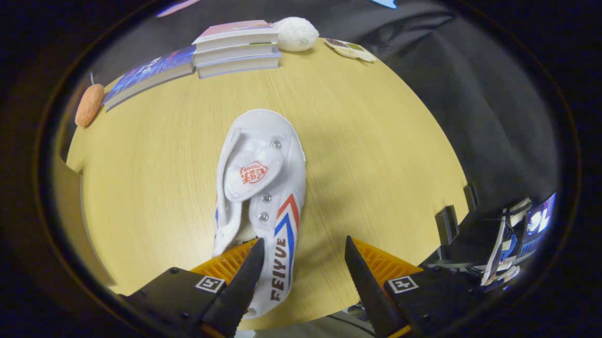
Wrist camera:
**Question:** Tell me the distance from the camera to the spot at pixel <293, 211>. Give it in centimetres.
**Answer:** 14.6

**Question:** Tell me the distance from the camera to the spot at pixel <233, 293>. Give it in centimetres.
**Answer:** 6.1

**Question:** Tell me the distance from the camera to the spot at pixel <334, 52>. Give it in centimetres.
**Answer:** 41.0

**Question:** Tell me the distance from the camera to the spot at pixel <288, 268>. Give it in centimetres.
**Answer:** 12.7

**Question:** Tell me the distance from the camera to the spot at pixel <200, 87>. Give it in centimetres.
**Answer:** 24.9

